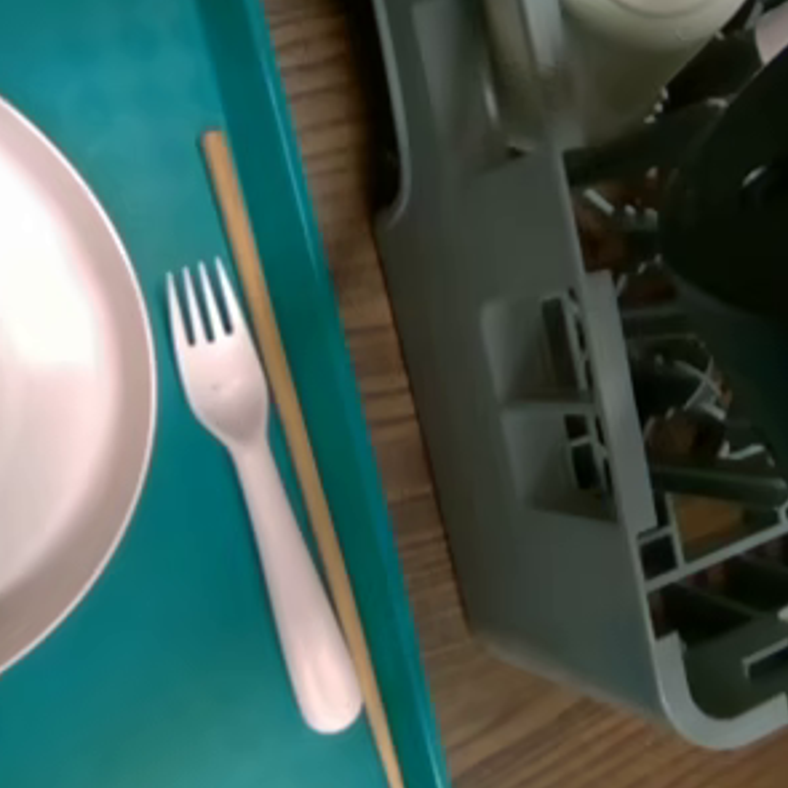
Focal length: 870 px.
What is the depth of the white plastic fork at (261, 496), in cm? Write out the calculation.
Actual size ~ 15.8 cm
Opposite edges: (186, 268), (339, 729)
Apparent size = sqrt((339 - 186)**2 + (729 - 268)**2) = 486 px
Distance = focal length * actual size / apparent size = 870 * 15.8 / 486 = 28.3 cm
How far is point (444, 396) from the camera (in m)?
0.28
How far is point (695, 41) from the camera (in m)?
0.20
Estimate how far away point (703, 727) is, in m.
0.23
